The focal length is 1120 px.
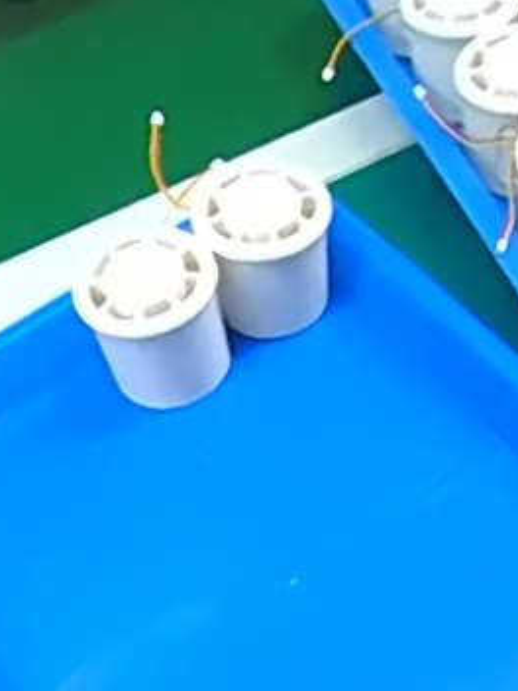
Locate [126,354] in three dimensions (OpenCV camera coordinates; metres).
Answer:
(-0.053, 0.004, 0.459)

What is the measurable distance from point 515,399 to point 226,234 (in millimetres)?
136

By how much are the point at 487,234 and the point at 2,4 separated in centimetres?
44.0

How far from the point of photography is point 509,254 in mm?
474

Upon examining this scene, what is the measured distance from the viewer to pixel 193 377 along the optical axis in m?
0.464

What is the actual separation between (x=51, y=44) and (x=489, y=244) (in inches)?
15.60

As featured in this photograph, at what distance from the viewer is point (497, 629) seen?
46.0 cm

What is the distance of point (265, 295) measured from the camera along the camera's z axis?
47.4 cm

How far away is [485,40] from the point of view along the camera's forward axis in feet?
1.718

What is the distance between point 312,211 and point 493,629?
0.630 ft

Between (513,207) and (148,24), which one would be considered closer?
(513,207)

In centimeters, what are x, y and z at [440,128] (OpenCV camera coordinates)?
(8.2, -9.7, 51.6)

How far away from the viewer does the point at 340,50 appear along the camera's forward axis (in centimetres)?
57.4

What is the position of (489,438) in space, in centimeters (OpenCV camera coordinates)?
(9.5, 3.9, 45.7)

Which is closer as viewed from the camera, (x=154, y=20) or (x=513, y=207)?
(x=513, y=207)

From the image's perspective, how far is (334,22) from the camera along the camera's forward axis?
0.591 metres

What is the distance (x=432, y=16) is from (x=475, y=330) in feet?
0.555

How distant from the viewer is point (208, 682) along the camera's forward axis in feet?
1.659

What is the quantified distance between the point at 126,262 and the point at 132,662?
0.184 metres

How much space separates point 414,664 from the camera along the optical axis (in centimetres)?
48.1
